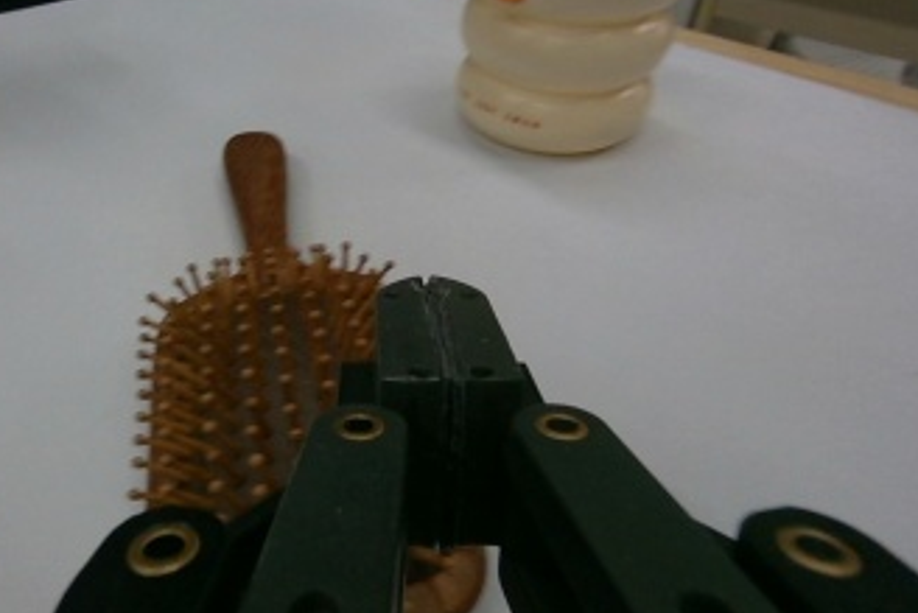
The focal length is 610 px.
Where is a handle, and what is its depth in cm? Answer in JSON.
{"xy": [253, 155], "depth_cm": 28.0}
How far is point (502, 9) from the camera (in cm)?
27.8
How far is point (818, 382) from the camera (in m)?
0.204
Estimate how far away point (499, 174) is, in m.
0.300
